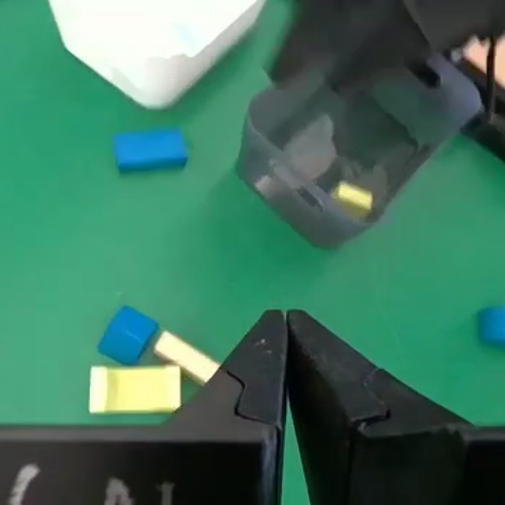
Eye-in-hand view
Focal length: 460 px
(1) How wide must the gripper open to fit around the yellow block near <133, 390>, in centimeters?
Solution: 3 centimeters
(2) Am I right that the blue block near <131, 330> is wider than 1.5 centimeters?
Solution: yep
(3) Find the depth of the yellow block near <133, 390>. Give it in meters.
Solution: 0.32 meters
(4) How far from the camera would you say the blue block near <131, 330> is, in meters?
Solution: 0.34 meters
